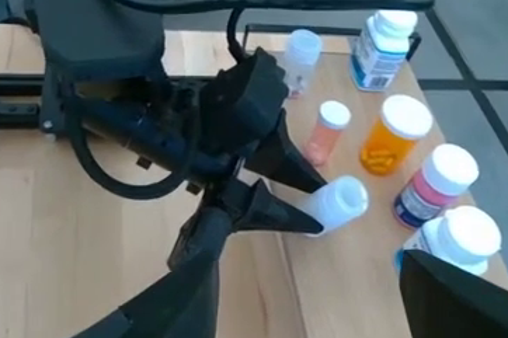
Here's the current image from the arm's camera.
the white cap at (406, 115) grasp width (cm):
5
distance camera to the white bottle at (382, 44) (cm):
44
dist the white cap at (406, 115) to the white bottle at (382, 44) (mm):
97
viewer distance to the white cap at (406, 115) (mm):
382
